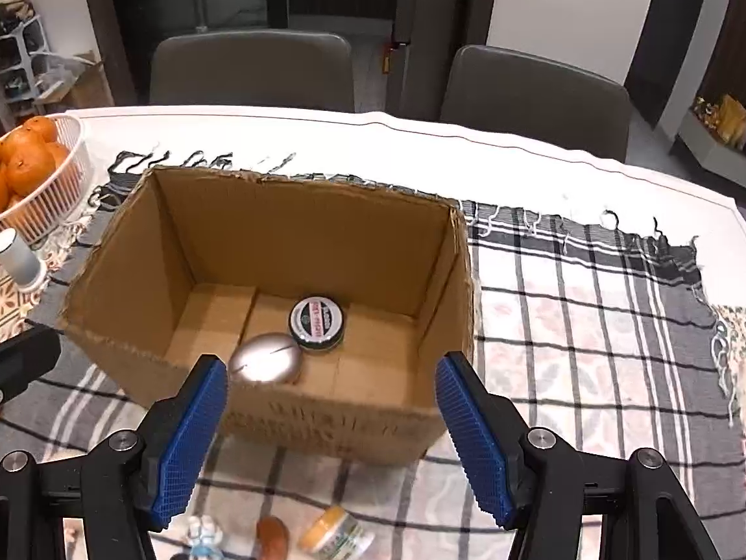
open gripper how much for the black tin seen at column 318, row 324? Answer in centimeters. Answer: approximately 4.8 centimeters
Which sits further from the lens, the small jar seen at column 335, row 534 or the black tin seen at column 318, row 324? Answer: the black tin
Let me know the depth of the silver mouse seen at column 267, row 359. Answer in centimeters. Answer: approximately 31.3 centimeters
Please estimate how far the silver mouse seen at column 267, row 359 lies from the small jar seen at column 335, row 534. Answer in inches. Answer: approximately 5.8 inches
